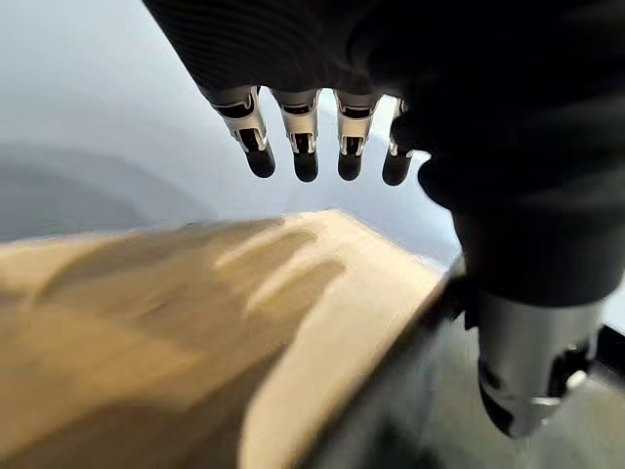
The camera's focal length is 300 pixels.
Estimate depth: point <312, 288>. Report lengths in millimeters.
Somewhere near 154 millimeters.
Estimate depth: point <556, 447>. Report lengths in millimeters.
Somewhere near 134 millimeters.
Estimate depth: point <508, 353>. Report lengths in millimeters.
Somewhere near 75 millimeters.
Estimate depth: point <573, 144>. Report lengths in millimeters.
Somewhere near 47 millimeters.
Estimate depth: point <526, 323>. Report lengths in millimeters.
Somewhere near 69 millimeters.
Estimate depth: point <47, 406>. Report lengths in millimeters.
Somewhere near 95 millimeters.
